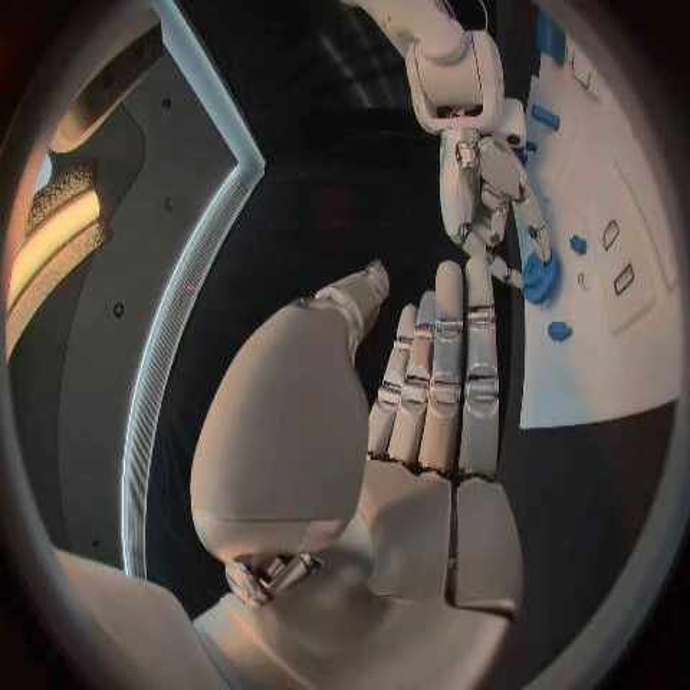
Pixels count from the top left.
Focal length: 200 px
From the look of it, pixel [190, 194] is 0.929 meters from the camera.
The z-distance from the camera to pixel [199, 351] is 0.887 meters.
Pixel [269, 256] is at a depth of 0.958 meters.
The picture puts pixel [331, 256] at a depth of 0.848 meters.
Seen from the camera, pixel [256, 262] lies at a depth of 0.972 meters.
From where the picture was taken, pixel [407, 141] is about 0.979 meters away.
